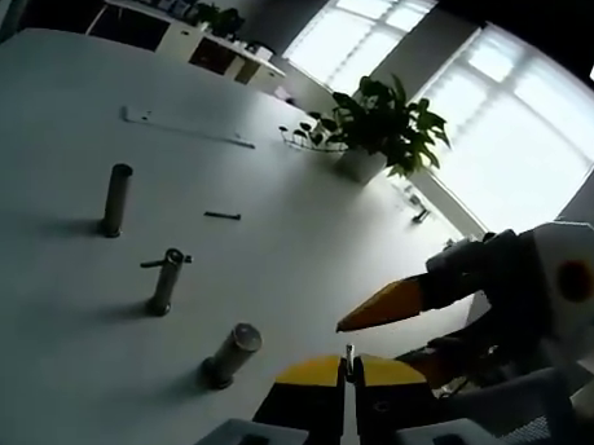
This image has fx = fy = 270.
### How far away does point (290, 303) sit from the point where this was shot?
approximately 29.4 centimeters

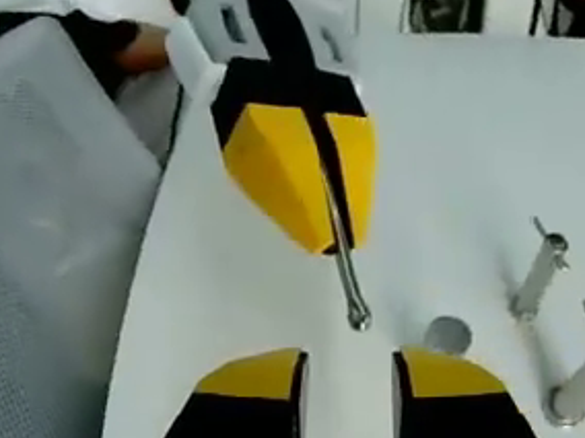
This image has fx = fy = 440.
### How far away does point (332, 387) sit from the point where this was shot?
approximately 21.9 centimeters

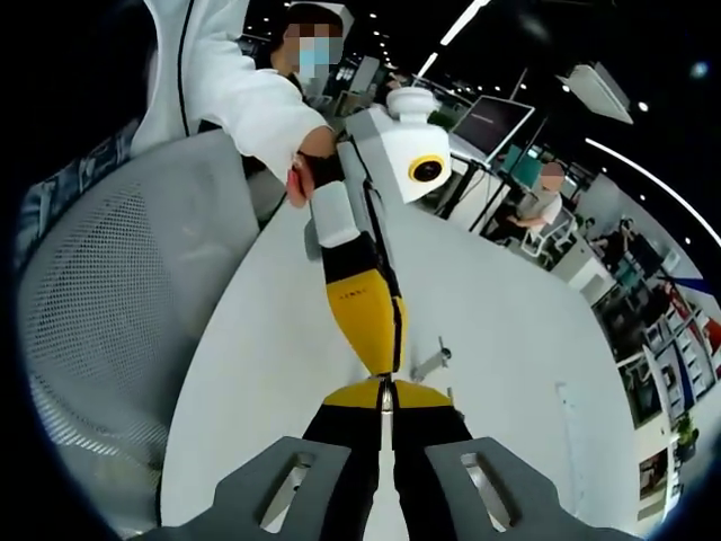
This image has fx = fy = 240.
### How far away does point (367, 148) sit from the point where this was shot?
approximately 13.6 centimeters

